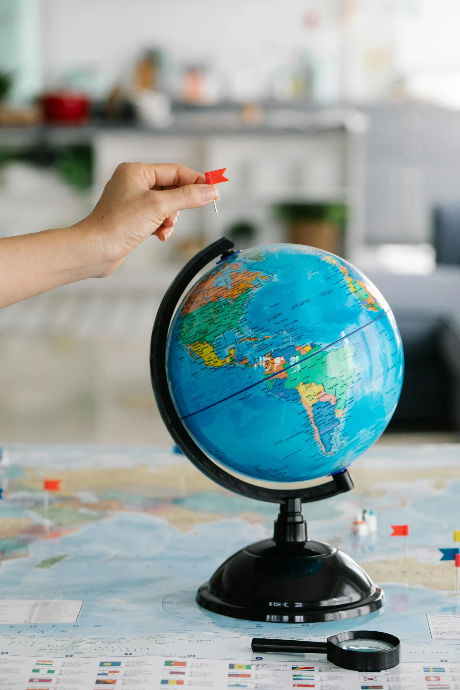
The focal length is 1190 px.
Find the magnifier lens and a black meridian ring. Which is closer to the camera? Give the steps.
Magnifier lens: at (365, 645), depth ≈ 100.6 cm
Black meridian ring: at (173, 415), depth ≈ 110.8 cm
Compare the depths: 100.6 < 110.8
Answer: magnifier lens
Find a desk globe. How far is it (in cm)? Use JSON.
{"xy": [277, 409], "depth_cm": 103.6}
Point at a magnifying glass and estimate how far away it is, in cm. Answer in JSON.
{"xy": [343, 649], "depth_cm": 97.5}
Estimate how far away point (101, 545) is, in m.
1.243
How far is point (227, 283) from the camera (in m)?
1.070
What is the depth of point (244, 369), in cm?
103.7
